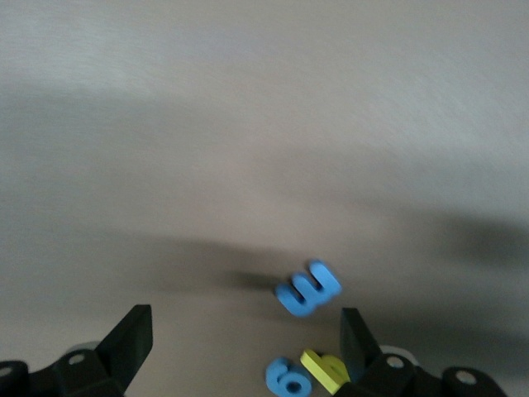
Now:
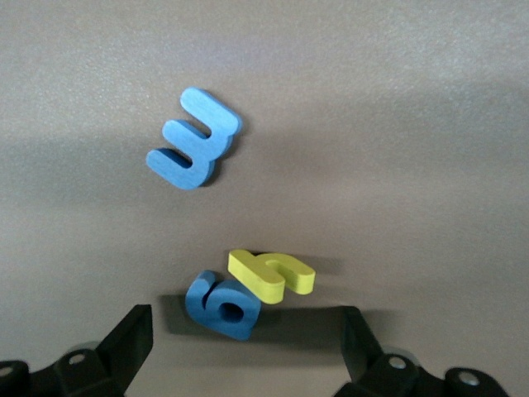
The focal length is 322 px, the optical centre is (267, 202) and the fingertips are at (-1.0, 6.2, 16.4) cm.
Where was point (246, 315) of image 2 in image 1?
[303, 390]
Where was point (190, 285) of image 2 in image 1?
[269, 364]
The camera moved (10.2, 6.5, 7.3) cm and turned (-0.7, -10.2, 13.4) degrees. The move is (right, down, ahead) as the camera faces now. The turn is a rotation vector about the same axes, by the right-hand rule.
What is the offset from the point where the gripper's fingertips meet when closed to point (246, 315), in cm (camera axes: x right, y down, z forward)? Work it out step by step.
Match in image 1: (303, 390)
Lens distortion: small
With the camera's turn undone = (303, 390) rotated by (0.7, 10.2, -13.4) degrees = (407, 373)
Shift in x = 407 − 246 = 161 px
Pixels from centre = 407 − 267 = 140 px
Depth = (focal length × move right − pixels from centre × move ahead) / shift = (322 × 10.2 − 140 × 7.3) / 161 = (3284.4 − 1022) / 161 = 2262.4 / 161 = 14.1 cm
Right of the camera = (x − centre x) × depth / focal length = (246 − 267) × 14.1 / 322 = -0.9 cm
Down from the camera = (y − centre y) × depth / focal length = (315 − 202) × 14.1 / 322 = 4.9 cm
From the fingertips = (right, down, depth) − fingertips = (-0.9, 4.9, 14.1) − (-1.0, 6.2, 16.4) = (0.1, -1.3, -2.3) cm
Between the fingers? maybe
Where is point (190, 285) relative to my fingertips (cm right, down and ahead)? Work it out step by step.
Match in image 1: (269, 364)
Lens distortion: small
With the camera's turn undone = (269, 364) rotated by (0.7, 10.2, -13.4) degrees = (365, 352)
Shift in x = 365 − 190 = 175 px
Pixels from centre = 365 − 267 = 98 px
Depth = (focal length × move right − pixels from centre × move ahead) / shift = (322 × 10.2 − 98 × 7.3) / 175 = (3284.4 − 715.4) / 175 = 2569 / 175 = 14.7 cm
Right of the camera = (x − centre x) × depth / focal length = (190 − 267) × 14.7 / 322 = -3.5 cm
Down from the camera = (y − centre y) × depth / focal length = (285 − 202) × 14.7 / 322 = 3.8 cm
From the fingertips = (right, down, depth) − fingertips = (-3.5, 3.8, 14.7) − (-1.0, 6.2, 16.4) = (-2.5, -2.4, -1.7) cm
Between the fingers? no
